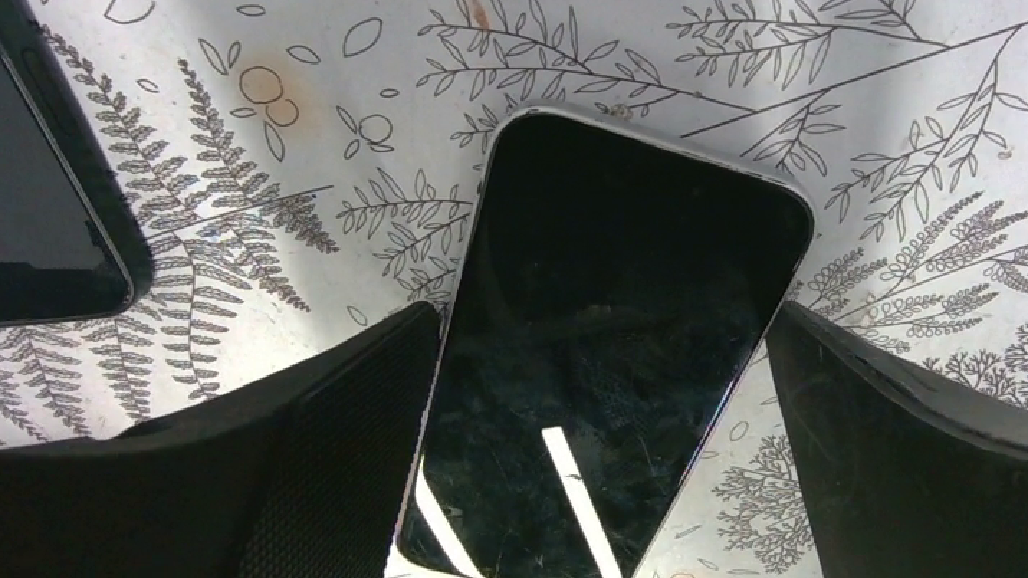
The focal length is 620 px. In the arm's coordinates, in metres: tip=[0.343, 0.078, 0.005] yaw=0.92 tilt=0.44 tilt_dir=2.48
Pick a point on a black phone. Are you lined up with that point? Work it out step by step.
Black phone: pixel (69, 246)
Where the gripper would land: (603, 316)
Error right in the image: about -0.118 m
Error up in the image: about 0.021 m
Image right, in the arm's axes = (cos(yaw), sin(yaw)) = (cos(0.92), sin(0.92)) = (0.606, 0.796)
Image up, in the arm's axes = (-sin(yaw), cos(yaw)) = (-0.796, 0.606)
Move = error right * image right + error up * image up = -0.118 * (0.606, 0.796) + 0.021 * (-0.796, 0.606) = (-0.088, -0.081) m
Target = tip + move = (0.343, 0.078) + (-0.088, -0.081) = (0.255, -0.003) m
Length of the move = sqrt((-0.088)^2 + (-0.081)^2) = 0.120 m
Lined up (within 0.02 m)? 0.120 >= 0.02, so no
